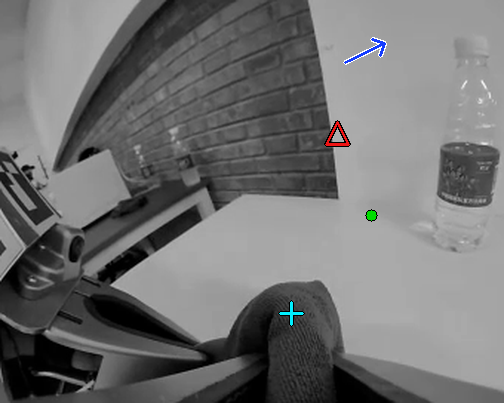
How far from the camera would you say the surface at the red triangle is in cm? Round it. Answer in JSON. {"value_cm": 35}
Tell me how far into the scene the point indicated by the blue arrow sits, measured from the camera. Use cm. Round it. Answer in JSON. {"value_cm": 25}
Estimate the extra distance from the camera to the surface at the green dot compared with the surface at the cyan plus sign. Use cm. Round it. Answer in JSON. {"value_cm": 22}
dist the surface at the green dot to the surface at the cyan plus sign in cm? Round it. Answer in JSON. {"value_cm": 28}
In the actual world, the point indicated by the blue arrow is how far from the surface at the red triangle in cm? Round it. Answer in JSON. {"value_cm": 15}
